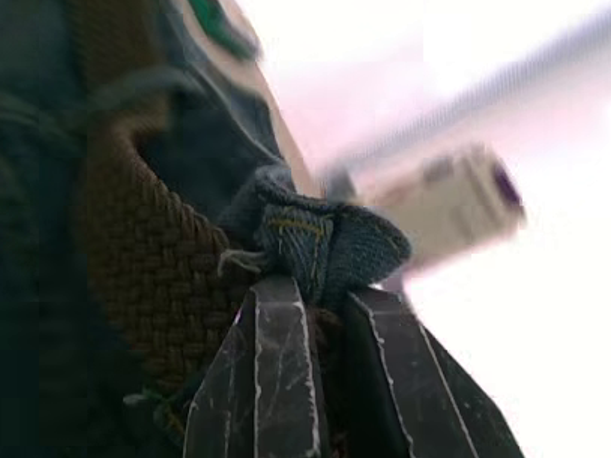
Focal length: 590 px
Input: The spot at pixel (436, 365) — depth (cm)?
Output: The spot at pixel (436, 365) sits about 7.3 cm away.
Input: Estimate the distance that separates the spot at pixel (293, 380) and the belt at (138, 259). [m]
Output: Straight line: 0.070 m.
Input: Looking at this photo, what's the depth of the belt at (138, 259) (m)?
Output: 0.126 m from the camera.
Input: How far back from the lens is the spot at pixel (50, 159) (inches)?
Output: Depth: 7.3 in.
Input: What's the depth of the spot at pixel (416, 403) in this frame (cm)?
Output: It's 6.7 cm away.
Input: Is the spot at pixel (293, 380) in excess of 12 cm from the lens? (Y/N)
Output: N
